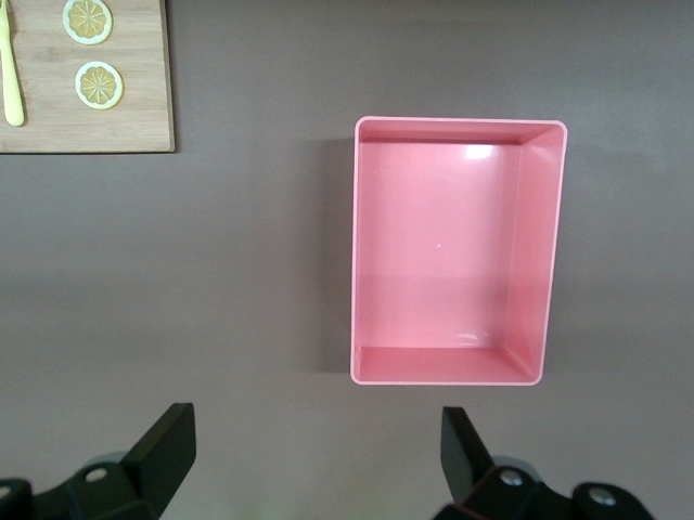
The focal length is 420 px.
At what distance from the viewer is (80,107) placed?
544 millimetres

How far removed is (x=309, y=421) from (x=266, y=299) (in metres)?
0.20

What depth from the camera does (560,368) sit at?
62.8cm

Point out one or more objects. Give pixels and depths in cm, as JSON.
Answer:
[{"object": "bin", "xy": [541, 249], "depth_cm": 52.1}]

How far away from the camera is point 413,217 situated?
58.7 centimetres

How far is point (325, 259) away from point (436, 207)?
17.1cm

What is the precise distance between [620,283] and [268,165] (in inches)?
20.96

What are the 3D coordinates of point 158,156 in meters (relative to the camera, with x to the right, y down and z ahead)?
(-0.260, -0.143, 0.568)

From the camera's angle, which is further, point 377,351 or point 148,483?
point 377,351

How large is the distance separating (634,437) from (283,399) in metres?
0.55

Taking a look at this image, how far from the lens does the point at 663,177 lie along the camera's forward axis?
1.902ft

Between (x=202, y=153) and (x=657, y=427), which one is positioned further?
(x=657, y=427)

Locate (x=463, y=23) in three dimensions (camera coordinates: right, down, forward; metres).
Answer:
(0.149, -0.312, 0.543)

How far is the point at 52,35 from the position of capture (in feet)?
1.73

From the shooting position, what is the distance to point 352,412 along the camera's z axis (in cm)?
63.8

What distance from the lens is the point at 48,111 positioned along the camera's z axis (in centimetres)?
54.3

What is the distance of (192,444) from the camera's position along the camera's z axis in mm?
151

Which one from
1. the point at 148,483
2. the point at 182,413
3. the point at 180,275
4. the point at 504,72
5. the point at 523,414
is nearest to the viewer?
the point at 148,483
